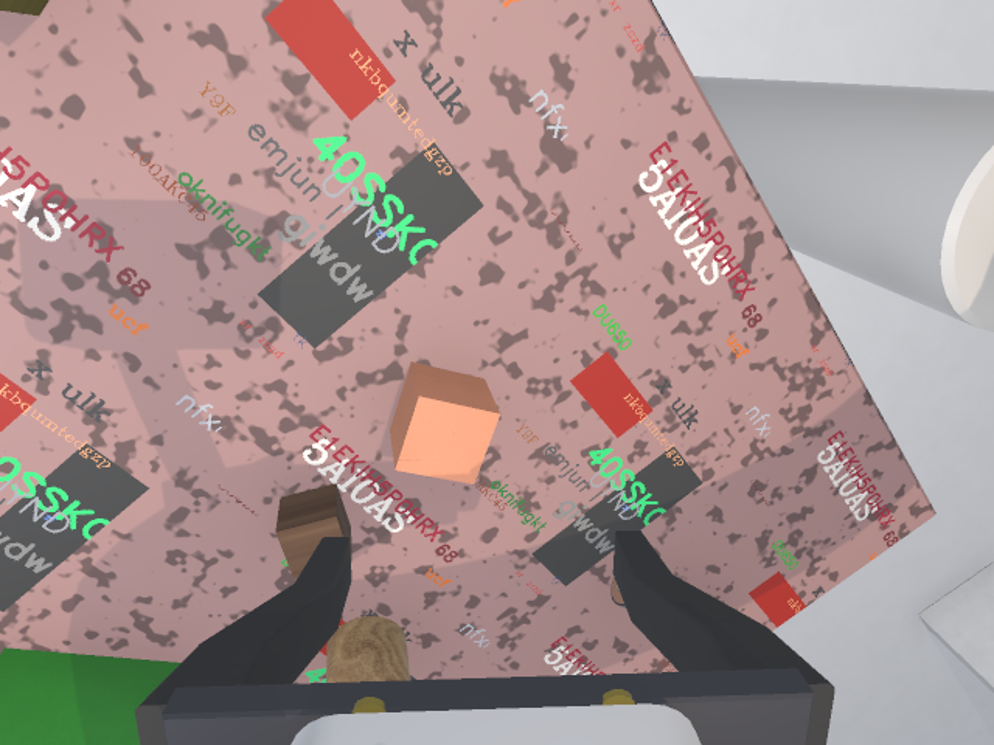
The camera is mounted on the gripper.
### I need to center on the cube at (x=443, y=424). Shift left or right?
left

### How big is the gap between the gripper tips and the block at (x=309, y=523)?
113mm

### How should I move — left/right, up/down — so the gripper aims at the cylinder?
45mm left and 103mm down

### To aim at the spot at pixel (x=272, y=50), where should the TCP go, across and up or down?
59mm left and 117mm up

### From the wrist camera view, how far is the spot at pixel (x=104, y=452) from the fingertips?
162mm

### What is the current distance between the fingertips and the spot at pixel (x=788, y=384)?
190mm

### Would the cube at (x=443, y=424) remain out ahead of the end effector after it moves 50mm forward?
yes

